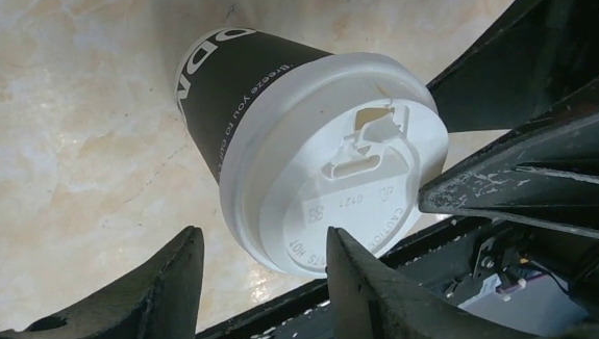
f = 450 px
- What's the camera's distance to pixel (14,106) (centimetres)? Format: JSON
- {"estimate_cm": 19.8}
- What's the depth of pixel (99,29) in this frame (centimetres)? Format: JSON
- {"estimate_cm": 20.3}
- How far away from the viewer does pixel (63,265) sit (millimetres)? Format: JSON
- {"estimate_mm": 250}
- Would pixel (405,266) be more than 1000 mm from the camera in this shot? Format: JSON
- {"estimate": false}
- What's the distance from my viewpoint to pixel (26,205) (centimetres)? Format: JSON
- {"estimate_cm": 22.2}
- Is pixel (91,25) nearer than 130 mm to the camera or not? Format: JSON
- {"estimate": false}
